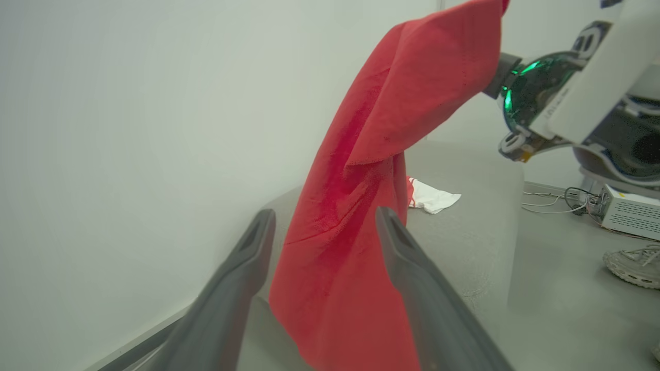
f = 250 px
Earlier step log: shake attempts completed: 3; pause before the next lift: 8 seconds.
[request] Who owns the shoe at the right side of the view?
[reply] Can't tell from the photo.
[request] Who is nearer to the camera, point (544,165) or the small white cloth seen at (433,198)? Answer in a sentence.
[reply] When point (544,165) and the small white cloth seen at (433,198) are compared by distance to the camera, the closer is the small white cloth seen at (433,198).
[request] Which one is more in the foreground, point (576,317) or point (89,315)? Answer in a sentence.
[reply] For point (576,317) versus point (89,315), closer to the camera is point (89,315).
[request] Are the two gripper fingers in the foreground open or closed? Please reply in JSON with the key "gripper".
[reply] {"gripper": "open"}
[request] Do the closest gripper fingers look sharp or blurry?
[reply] The closest gripper fingers look blurry.
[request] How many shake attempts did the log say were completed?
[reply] The log said 3 shake attempts were completed.
